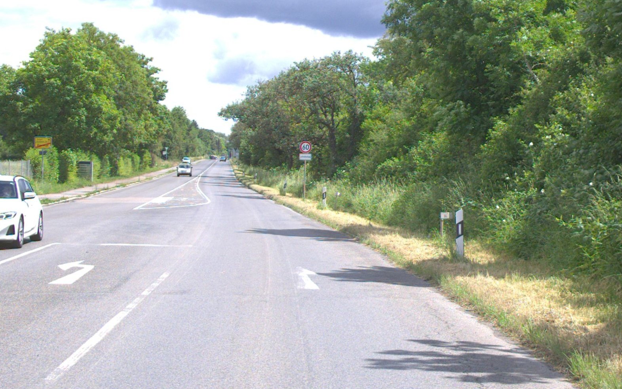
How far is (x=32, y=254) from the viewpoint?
23.9m

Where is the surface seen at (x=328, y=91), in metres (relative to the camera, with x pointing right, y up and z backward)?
(0.97, 5.79, -76.69)

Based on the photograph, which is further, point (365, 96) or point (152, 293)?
point (365, 96)

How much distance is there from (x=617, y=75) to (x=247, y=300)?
41.9 feet

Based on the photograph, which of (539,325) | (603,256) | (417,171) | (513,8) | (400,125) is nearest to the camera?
(539,325)

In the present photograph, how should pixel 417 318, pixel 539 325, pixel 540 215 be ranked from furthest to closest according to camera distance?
pixel 540 215, pixel 417 318, pixel 539 325

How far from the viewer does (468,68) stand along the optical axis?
35.7 meters

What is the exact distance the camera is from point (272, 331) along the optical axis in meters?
13.1

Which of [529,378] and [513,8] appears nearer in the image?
[529,378]

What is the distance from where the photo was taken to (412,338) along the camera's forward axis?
12.7m

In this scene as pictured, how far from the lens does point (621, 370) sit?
9.85 meters

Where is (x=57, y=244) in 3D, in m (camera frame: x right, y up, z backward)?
(-5.08, -1.00, -27.21)

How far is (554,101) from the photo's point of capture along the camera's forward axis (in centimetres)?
3068

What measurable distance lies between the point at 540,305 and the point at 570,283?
2956 millimetres

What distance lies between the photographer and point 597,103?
2684 centimetres

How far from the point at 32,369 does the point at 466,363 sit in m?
3.48

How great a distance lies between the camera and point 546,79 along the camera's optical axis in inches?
1287

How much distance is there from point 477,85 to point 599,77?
6685mm

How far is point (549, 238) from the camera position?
23.7 m

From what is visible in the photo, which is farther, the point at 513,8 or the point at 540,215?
the point at 513,8

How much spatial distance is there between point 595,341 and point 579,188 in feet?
39.5

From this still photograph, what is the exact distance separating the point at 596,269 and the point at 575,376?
8136 millimetres

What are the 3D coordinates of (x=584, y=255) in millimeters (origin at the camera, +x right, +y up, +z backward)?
(3810, -850, -18876)
